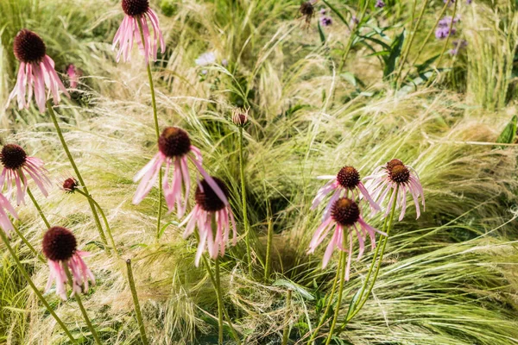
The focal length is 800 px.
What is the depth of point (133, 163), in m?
1.111
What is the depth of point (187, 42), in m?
1.536
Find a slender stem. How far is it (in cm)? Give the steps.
Position in the image: (155, 127)
Edge pixels: (138, 18), (159, 235)
Size in the image = √((159 − 138)² + (235 − 18)²) = 218 px
Real size ≈ 21.7 cm
Depth = focal length × real size ÷ size in the image = 800 × 21.7 ÷ 218 = 79.6 cm
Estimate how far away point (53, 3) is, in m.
1.643
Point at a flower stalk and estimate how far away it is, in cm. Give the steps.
Position in the image: (78, 173)
Edge pixels: (47, 103), (109, 249)
Size in the image = √((109 − 47)² + (249 − 103)²) = 159 px
Real size ≈ 15.5 cm
Depth = focal length × real size ÷ size in the image = 800 × 15.5 ÷ 159 = 78.0 cm
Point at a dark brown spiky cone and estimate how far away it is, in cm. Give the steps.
Position in the image: (59, 244)
Edge pixels: (57, 227), (60, 260)
Size in the image = √((60 − 57)² + (260 − 227)²) = 33 px
Real size ≈ 2.7 cm
Depth = focal length × real size ÷ size in the image = 800 × 2.7 ÷ 33 = 65.5 cm
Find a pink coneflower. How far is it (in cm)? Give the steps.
Position in the image: (180, 173)
Edge pixels: (170, 210), (177, 127)
Size in the image = √((177 − 170)² + (210 − 127)²) = 83 px
Real size ≈ 6.4 cm
Depth = focal length × real size ÷ size in the image = 800 × 6.4 ÷ 83 = 61.7 cm
